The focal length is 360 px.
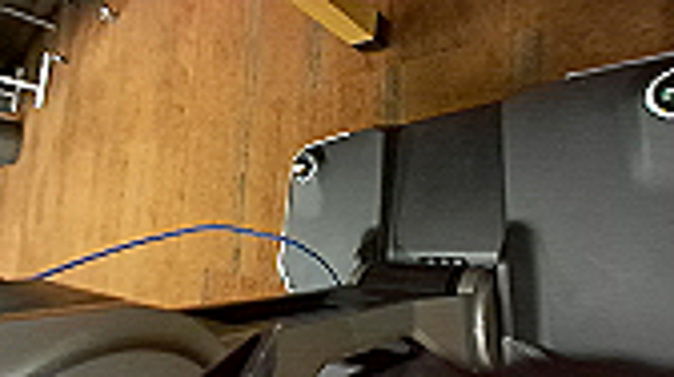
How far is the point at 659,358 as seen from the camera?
1.167 feet

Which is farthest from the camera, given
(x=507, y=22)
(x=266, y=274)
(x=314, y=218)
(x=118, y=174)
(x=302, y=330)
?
(x=118, y=174)

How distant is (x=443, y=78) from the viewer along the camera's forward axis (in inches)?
33.35

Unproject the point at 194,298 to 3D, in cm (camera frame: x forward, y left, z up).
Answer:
(144.6, 56.5, -44.2)

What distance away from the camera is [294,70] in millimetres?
1203

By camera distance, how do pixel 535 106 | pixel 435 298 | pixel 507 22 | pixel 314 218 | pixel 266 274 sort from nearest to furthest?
1. pixel 435 298
2. pixel 535 106
3. pixel 314 218
4. pixel 507 22
5. pixel 266 274

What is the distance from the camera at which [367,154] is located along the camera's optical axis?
24.87 inches

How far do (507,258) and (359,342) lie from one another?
227 mm

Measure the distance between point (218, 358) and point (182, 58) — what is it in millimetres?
1887

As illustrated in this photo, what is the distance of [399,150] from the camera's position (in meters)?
0.632

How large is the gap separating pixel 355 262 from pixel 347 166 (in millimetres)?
174

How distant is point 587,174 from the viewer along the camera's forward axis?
1.361ft

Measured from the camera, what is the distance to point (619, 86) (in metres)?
0.412

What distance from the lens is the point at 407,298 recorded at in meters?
0.346

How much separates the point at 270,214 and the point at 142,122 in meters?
1.292

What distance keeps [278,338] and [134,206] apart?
79.73 inches

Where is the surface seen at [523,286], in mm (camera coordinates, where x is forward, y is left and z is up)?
(410, -212, -112)

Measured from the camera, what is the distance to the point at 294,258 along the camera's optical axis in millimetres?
690

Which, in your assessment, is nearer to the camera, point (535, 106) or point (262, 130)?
point (535, 106)

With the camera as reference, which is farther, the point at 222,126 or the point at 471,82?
the point at 222,126

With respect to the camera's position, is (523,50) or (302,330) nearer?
(302,330)

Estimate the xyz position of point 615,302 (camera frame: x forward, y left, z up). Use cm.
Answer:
(37.8, -29.2, -12.0)

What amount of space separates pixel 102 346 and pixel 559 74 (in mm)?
815
